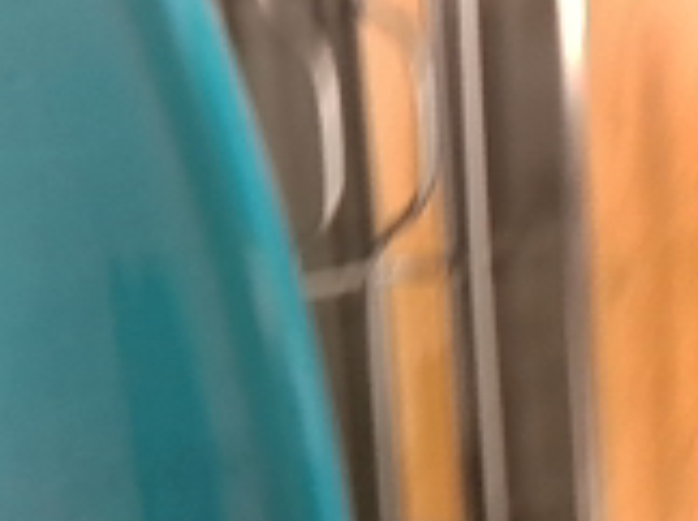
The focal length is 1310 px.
Is point (601, 32) nearer the camera than point (458, 493), or is it the reverse?
Options: point (458, 493) | point (601, 32)
Answer: point (458, 493)
Could you estimate how far point (398, 480) is from the camera?
Options: 62.8 cm | 43.3 cm
Answer: 43.3 cm
Please give distance of point (536, 131) from point (618, 187).
Options: 32.1 cm | 16.5 cm | 62.4 cm | 8.5 cm
Answer: 16.5 cm
Using depth, how far is point (398, 480) from point (445, 510)?
Answer: 2.2 cm
What's the z-distance of point (407, 493) from the camera?
Options: 100.4 cm | 66.5 cm | 151.6 cm | 44.0 cm
Answer: 44.0 cm
Tell me how much more distant point (445, 510) is than point (536, 131).
Options: 8.3 cm | 38.9 cm | 18.0 cm
Answer: 8.3 cm
